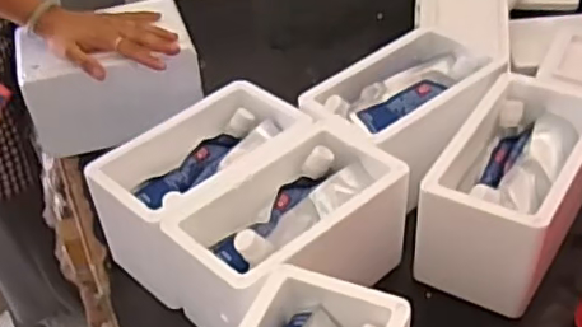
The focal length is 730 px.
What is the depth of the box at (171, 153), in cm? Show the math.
Edge pixels: (246, 81), (118, 266)
Actual size ≈ 25.1 cm
Apparent size = √((246 - 118)² + (266 - 81)²) = 225 px
Depth = focal length · actual size / apparent size = 730 · 25.1 / 225 = 81.4 cm
